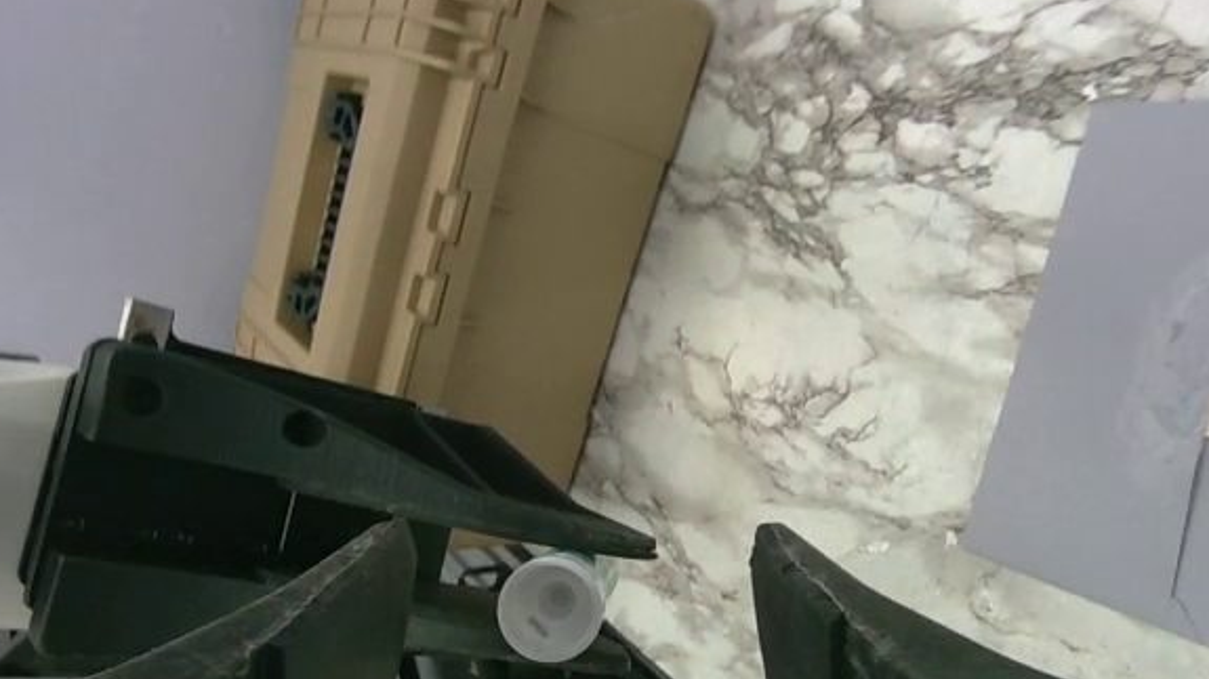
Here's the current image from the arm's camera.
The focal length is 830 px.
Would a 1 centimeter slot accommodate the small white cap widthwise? no
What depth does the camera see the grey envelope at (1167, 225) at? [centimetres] 35.4 centimeters or so.
